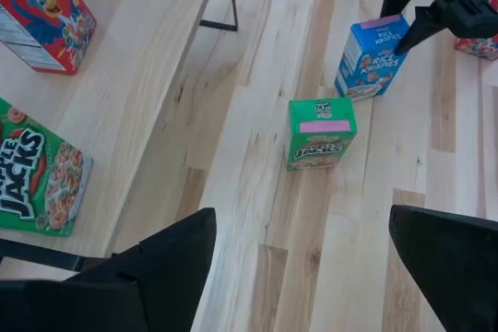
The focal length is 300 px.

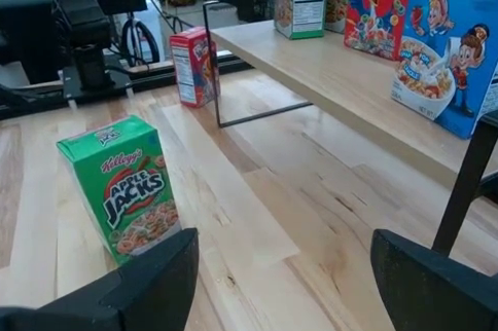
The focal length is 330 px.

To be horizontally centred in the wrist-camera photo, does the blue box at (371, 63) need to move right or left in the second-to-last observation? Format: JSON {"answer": "left"}
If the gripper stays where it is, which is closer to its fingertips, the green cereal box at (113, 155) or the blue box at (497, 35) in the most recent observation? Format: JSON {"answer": "blue box"}
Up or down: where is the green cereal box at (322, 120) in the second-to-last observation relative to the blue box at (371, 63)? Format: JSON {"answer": "down"}
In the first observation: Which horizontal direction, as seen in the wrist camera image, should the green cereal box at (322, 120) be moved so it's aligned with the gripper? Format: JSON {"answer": "left"}
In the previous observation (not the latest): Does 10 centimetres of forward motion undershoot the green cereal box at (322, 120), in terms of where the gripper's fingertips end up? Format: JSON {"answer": true}
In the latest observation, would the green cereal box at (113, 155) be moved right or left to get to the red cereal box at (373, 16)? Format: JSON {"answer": "right"}
